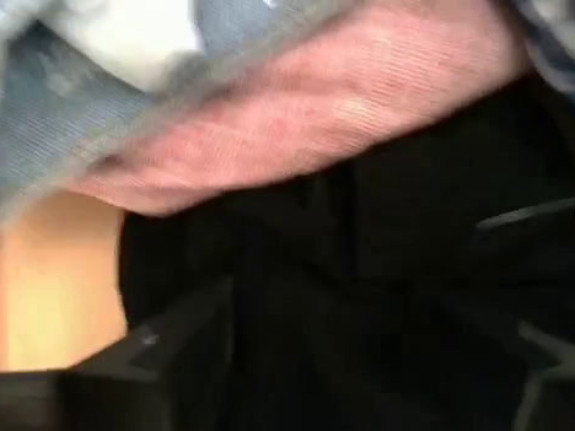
Question: Where does the denim garment near [10, 112] sit relative to the end effector, in its frame, along all three axes?
Answer: 6.5cm to the left, 4.9cm up, 1.5cm back

Question: how far is the hand from the pink garment near [418, 54] at the finger tips
Answer: Around 6.2cm

